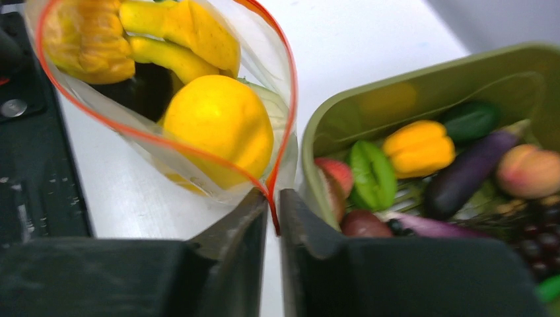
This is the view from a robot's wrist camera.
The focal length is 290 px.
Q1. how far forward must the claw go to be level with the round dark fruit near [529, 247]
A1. ~4.6 centimeters.

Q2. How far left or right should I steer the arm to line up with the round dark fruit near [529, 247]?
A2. 28.9 centimeters right.

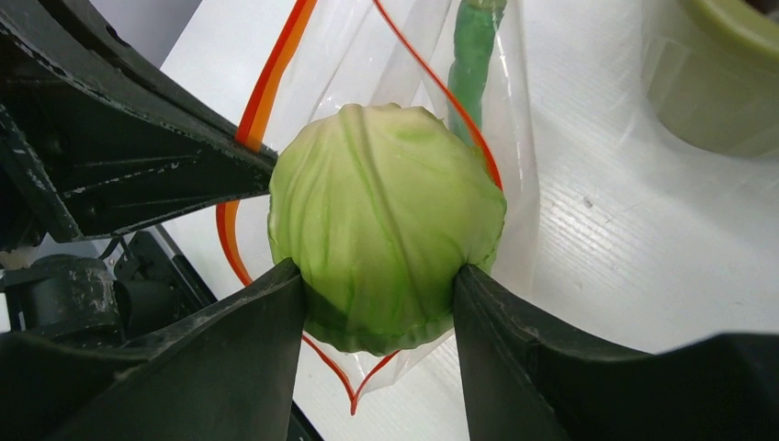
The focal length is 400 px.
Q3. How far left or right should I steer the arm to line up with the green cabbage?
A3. 0.3 centimeters right.

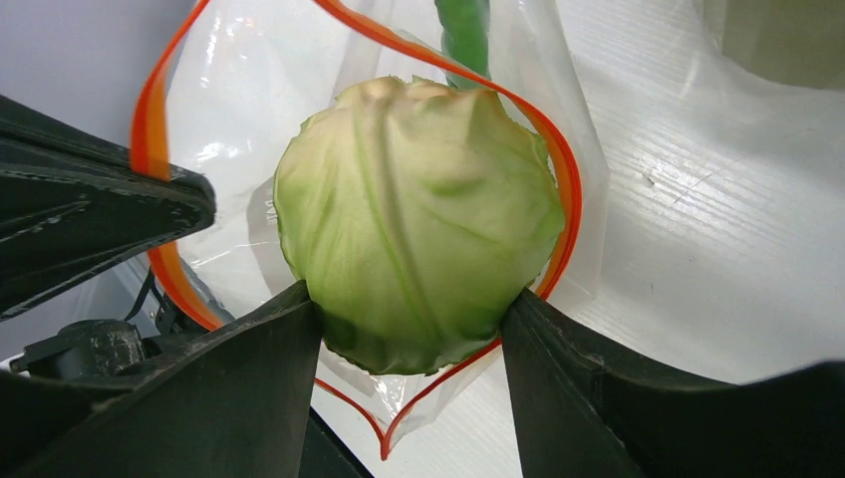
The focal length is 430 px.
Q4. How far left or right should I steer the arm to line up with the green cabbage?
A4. 0.2 centimeters right.

